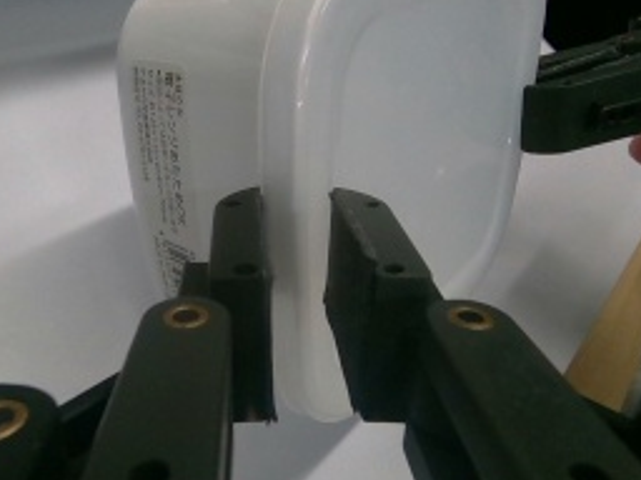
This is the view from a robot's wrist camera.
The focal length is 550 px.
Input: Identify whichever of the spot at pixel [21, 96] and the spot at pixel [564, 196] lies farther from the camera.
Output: the spot at pixel [564, 196]
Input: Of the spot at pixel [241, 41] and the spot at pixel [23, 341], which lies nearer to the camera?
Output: the spot at pixel [241, 41]
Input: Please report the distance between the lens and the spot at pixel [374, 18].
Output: approximately 12.3 cm
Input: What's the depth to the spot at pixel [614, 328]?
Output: approximately 31.1 cm
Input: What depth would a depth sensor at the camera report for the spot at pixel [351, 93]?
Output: approximately 13.1 cm
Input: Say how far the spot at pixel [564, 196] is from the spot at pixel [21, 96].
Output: approximately 31.4 cm
